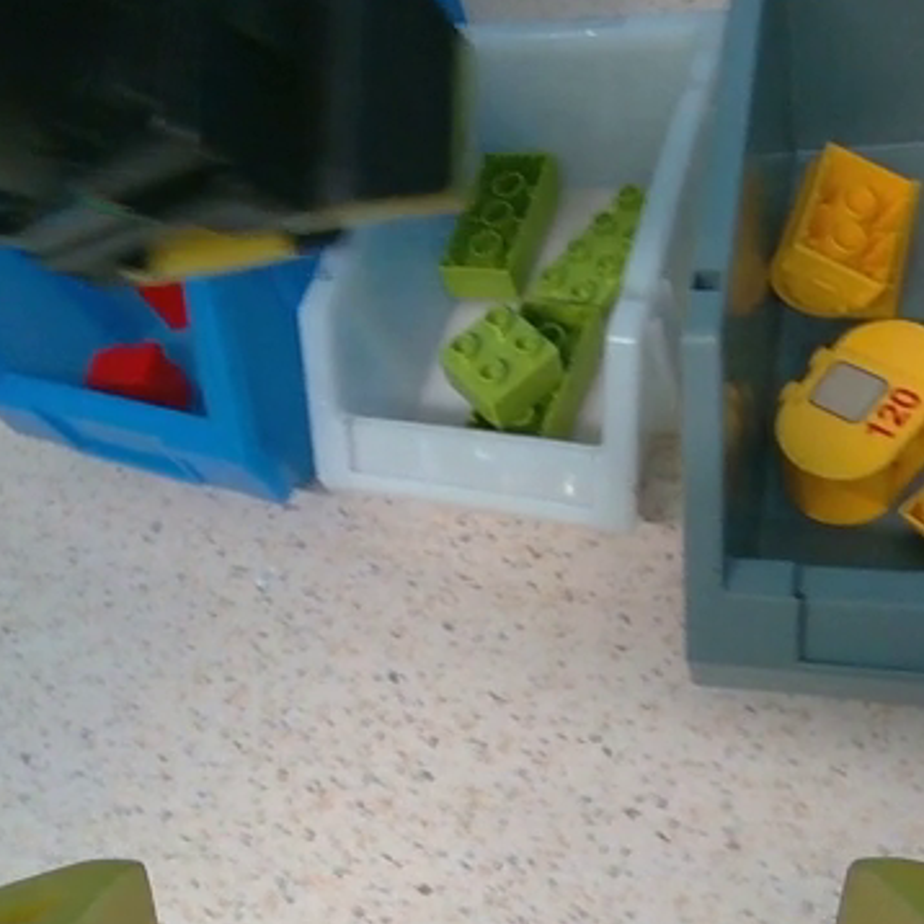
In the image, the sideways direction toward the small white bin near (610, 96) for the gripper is right.
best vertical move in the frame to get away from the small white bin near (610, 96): down
